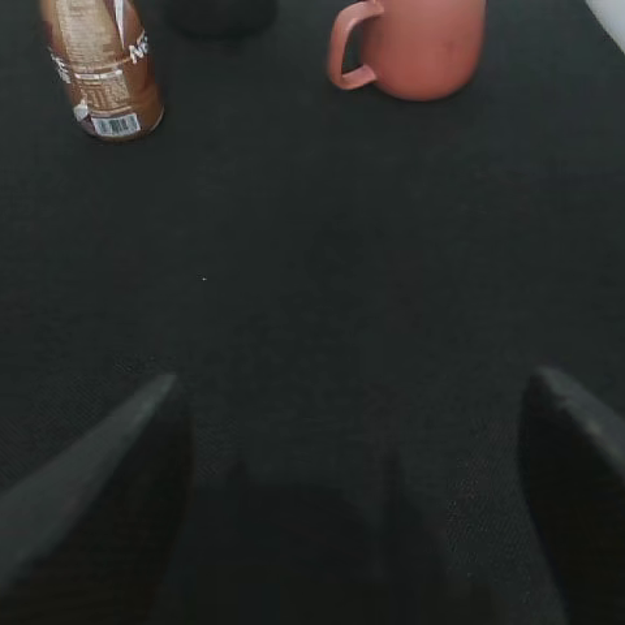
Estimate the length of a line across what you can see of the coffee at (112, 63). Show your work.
Actual size ≈ 5.3 cm
Endpoints: (60, 75), (149, 55)
Size in the image = √((149 - 60)² + (75 - 55)²) = 91 px
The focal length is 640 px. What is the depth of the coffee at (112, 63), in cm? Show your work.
Depth = focal length · actual size / size in the image = 640 · 5.3 / 91 = 37.3 cm
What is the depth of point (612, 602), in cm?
8.5
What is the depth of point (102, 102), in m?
0.393
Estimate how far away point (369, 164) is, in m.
0.400
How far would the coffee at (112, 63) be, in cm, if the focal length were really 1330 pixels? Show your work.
Depth = focal length · actual size / size in the image = 1330 · 5.3 / 91 = 77.5 cm
